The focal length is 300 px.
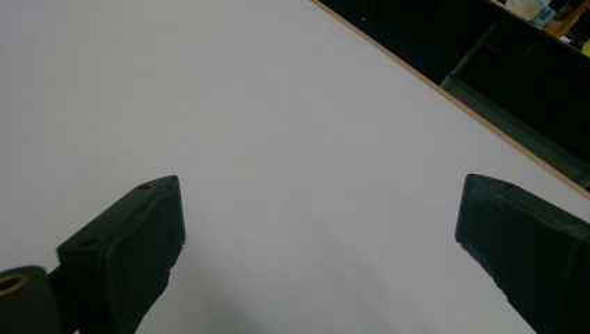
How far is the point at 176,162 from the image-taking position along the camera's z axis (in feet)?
0.559

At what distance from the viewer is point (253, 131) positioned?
214 millimetres

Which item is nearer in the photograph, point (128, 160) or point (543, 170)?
point (128, 160)

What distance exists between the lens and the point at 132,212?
6.8cm

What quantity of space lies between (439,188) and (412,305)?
0.396 feet

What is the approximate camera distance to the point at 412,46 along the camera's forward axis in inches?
65.77

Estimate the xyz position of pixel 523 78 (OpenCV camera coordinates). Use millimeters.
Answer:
(1063, -409, 1391)

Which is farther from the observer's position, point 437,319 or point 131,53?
point 131,53

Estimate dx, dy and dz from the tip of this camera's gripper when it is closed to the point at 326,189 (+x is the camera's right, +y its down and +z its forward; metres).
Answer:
(0.012, 0.009, 0.089)

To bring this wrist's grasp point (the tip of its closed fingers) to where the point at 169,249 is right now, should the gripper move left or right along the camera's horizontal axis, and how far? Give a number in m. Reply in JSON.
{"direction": "left", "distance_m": 0.042}

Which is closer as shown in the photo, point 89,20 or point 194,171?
point 194,171

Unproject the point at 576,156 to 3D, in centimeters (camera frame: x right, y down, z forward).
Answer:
(128.1, -4.7, 136.3)

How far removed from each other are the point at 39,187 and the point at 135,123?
60mm

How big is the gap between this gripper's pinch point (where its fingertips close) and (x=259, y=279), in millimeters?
61

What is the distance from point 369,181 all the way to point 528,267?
0.159 meters

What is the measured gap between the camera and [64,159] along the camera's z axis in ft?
0.480

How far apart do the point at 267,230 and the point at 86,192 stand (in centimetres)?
8.8

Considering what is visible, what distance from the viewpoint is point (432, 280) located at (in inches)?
7.23

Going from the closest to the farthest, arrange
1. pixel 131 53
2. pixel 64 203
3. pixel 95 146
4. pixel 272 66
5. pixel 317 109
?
pixel 64 203 → pixel 95 146 → pixel 131 53 → pixel 317 109 → pixel 272 66

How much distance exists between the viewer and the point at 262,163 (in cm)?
19.5

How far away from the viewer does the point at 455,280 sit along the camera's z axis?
191 mm

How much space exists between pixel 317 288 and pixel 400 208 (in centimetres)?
9.8

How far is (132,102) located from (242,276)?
0.129 m

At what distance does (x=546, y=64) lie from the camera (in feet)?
4.356

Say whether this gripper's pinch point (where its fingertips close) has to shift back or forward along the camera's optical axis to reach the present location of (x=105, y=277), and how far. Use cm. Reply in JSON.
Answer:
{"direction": "back", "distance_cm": 5.6}

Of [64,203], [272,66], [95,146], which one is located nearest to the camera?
[64,203]

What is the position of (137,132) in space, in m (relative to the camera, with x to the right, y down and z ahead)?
(-0.091, -0.020, 0.174)
